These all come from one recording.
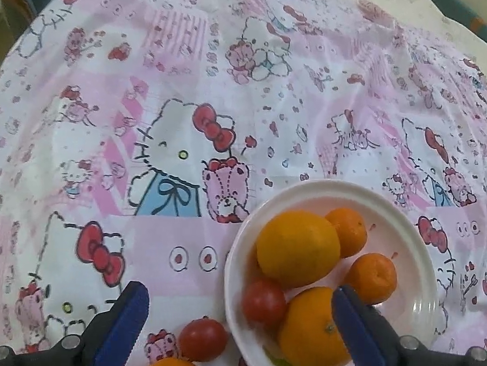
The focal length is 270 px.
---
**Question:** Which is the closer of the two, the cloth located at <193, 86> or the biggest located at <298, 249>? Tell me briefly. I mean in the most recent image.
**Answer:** Going with the biggest.

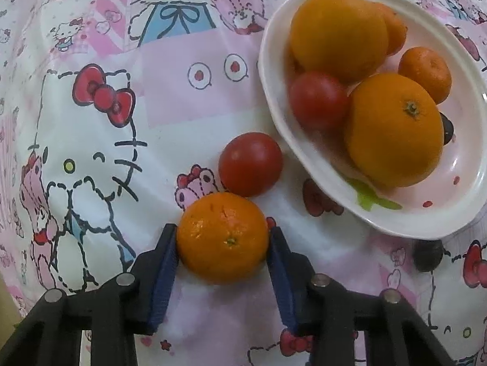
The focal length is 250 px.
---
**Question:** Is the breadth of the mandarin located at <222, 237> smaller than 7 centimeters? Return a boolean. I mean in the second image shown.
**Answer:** true

